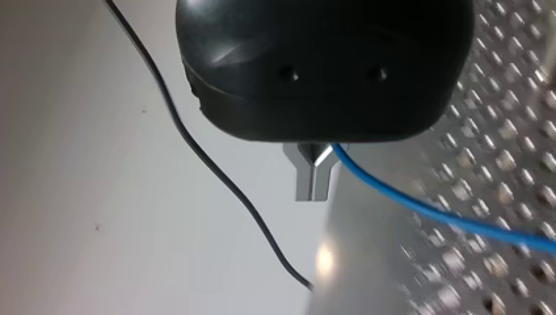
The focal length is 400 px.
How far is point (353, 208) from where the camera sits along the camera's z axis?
0.796 ft

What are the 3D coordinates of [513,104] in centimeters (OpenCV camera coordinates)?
(13.6, -3.9, 23.5)

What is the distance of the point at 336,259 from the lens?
23.3cm

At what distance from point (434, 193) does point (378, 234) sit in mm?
40

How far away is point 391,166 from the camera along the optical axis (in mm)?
245

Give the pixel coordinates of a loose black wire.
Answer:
(217, 173)

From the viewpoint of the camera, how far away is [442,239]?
0.716ft

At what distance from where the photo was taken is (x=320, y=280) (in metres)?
0.232

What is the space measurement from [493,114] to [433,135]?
0.117 ft

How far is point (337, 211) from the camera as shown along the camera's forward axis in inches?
9.65

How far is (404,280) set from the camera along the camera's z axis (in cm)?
21.6

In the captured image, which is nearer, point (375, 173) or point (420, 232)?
point (420, 232)

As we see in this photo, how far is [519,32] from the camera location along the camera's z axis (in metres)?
0.252

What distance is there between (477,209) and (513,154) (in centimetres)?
3.8

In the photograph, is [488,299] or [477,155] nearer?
[488,299]

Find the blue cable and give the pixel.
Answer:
(433, 211)

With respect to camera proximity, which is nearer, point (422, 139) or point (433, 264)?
point (433, 264)

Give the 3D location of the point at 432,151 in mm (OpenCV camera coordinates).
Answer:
(90, -11, 240)

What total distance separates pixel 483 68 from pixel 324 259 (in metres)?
0.155
